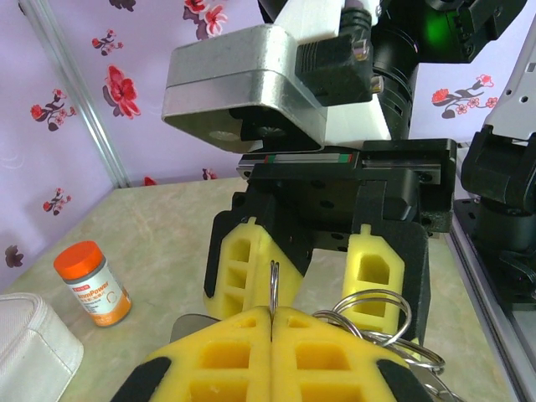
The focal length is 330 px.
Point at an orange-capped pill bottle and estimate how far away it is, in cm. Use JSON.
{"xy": [82, 267], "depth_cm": 38.4}
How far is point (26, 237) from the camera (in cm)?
62.7
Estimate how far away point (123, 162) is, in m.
0.851
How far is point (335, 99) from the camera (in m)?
0.107
